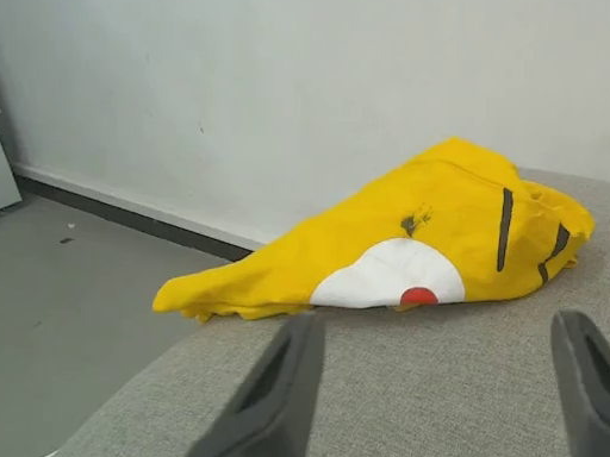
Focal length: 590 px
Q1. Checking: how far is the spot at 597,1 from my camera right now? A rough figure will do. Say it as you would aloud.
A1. Fifty-seven centimetres

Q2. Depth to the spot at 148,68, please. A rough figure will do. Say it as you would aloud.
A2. One hundred thirteen centimetres

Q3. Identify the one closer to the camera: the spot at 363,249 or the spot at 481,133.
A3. The spot at 363,249

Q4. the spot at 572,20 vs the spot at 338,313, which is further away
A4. The spot at 572,20

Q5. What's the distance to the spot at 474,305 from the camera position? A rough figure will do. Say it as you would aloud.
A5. Thirty-four centimetres

